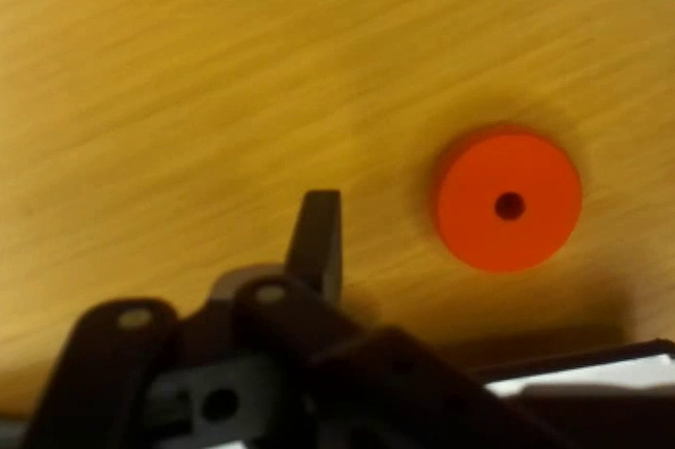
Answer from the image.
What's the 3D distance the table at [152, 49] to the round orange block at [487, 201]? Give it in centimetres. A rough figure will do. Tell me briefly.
distance from the table at [152, 49] to the round orange block at [487, 201] is roughly 8 cm
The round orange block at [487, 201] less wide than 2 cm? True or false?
false
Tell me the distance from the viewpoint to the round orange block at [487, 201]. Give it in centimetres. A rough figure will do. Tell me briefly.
The distance from the camera to the round orange block at [487, 201] is 18 cm.
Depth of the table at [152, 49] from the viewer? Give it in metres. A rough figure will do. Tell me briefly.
The range from the camera to the table at [152, 49] is 0.17 m.
